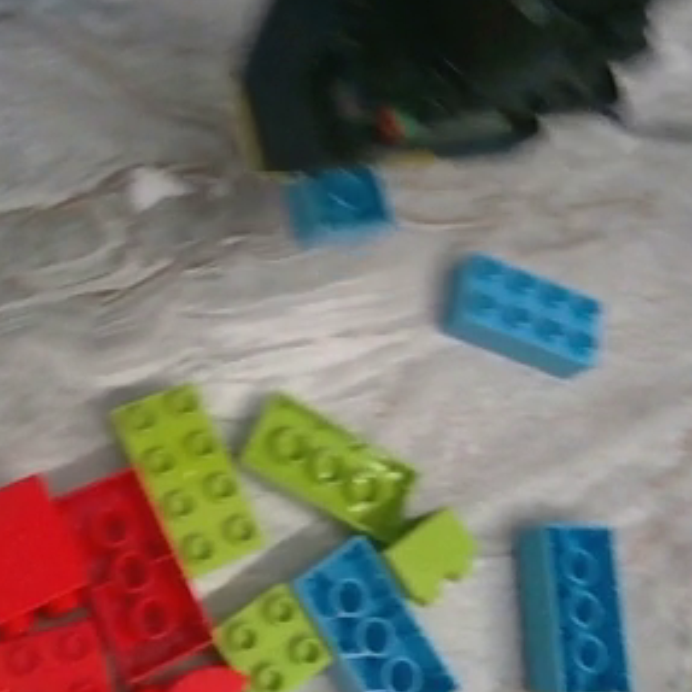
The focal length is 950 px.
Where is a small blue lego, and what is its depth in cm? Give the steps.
Location: (338, 198)
Endpoints: (290, 213), (382, 193)
Size in pixels = sqrt((382 - 290)^2 + (213 - 193)^2) = 94 px
Physical size ≈ 3.7 cm
Distance from the camera = focal length * physical size / size in pixels = 950 * 3.7 / 94 = 37.4 cm
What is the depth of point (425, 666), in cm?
33.2
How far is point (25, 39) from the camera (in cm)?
37.8
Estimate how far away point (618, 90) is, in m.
0.281
